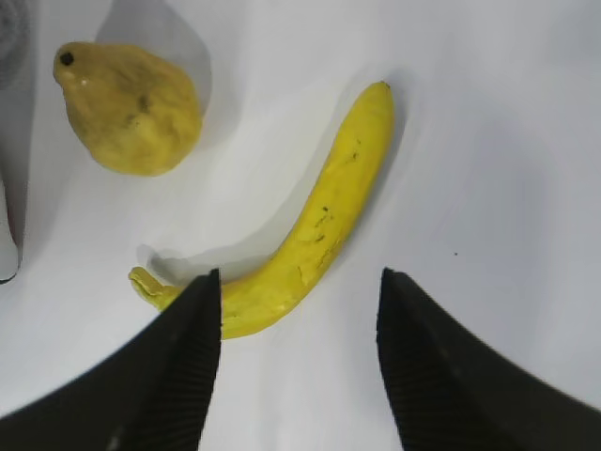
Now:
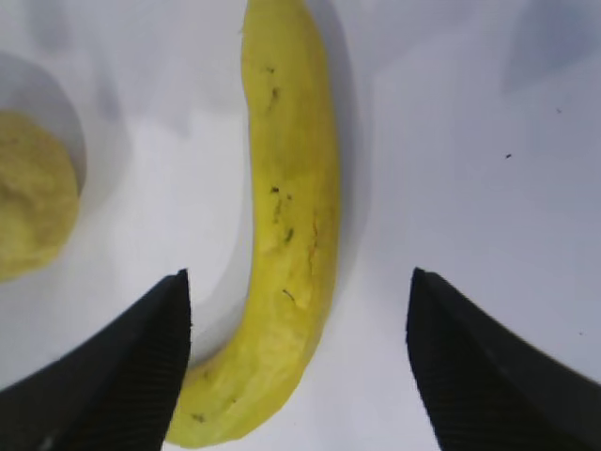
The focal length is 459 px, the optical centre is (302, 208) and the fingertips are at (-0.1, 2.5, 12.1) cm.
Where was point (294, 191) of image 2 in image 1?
[335, 215]
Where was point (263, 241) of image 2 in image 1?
[301, 233]
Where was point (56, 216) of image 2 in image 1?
[184, 150]
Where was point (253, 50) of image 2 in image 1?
[353, 124]
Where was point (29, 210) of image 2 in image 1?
[176, 144]
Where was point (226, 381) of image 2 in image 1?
[233, 302]
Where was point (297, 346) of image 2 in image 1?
[290, 302]
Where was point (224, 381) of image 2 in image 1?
[232, 302]
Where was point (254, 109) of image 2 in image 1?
[337, 158]
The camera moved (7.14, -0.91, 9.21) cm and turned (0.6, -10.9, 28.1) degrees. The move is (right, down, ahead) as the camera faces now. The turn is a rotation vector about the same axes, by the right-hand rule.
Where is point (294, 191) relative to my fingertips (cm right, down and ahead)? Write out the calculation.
In image 1: (335, 215)
Lens distortion: small
Corrected for the turn = (335, 215) rotated by (-0.6, 10.9, -28.1) degrees = (422, 182)
Parallax in x = 422 - 294 = 128 px
Pixels from centre = 422 - 302 = 120 px
Depth = (focal length * move right - pixels from centre * move ahead) / parallax = (459 * 7.14 - 120 * 9.21) / 128 = (3277.26 - 1105.2) / 128 = 2172.06 / 128 = 17.0 cm
Right of the camera = (x - centre x) * depth / focal length = (294 - 302) * 17.0 / 459 = -0.3 cm
Down from the camera = (y - centre y) * depth / focal length = (191 - 208) * 17.0 / 459 = -0.6 cm
Offset = (right, down, depth) - fingertips = (-0.3, -0.6, 17.0) - (-0.1, 2.5, 12.1) = (-0.2, -3.1, 4.9) cm
Between the fingers? no
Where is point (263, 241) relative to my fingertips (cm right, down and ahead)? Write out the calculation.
In image 1: (301, 233)
Lens distortion: small
Corrected for the turn = (301, 233) rotated by (-0.6, 10.9, -28.1) degrees = (399, 214)
Parallax in x = 399 - 263 = 136 px
Pixels from centre = 399 - 302 = 97 px
Depth = (focal length * move right - pixels from centre * move ahead) / parallax = (459 * 7.14 - 97 * 9.21) / 136 = (3277.26 - 893.37) / 136 = 2383.89 / 136 = 17.5 cm
Right of the camera = (x - centre x) * depth / focal length = (263 - 302) * 17.5 / 459 = -1.5 cm
Down from the camera = (y - centre y) * depth / focal length = (241 - 208) * 17.5 / 459 = 1.3 cm
Offset = (right, down, depth) - fingertips = (-1.5, 1.3, 17.5) - (-0.1, 2.5, 12.1) = (-1.4, -1.2, 5.4) cm
Between the fingers? no
